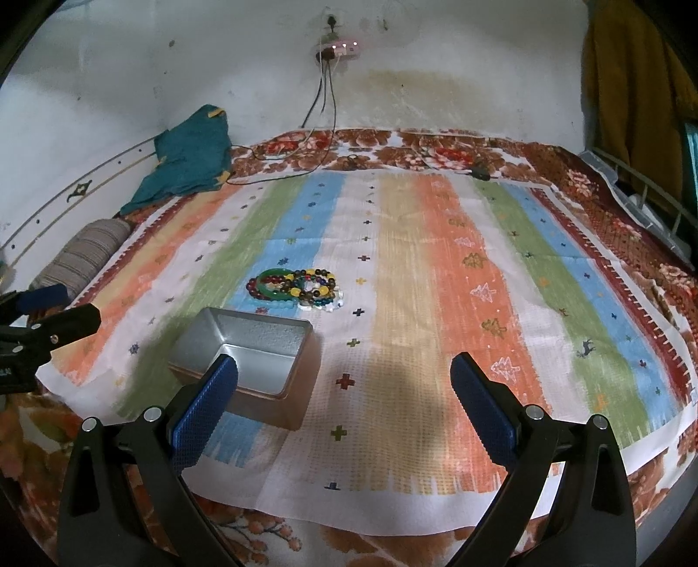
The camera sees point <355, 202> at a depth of 60.7 cm.
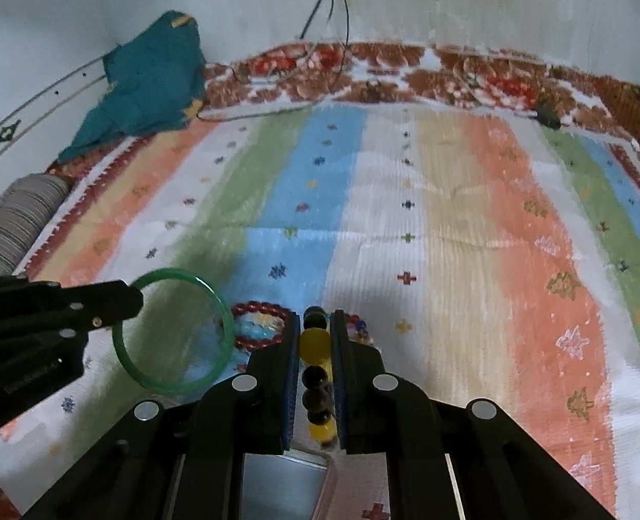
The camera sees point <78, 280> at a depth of 37.2 cm.
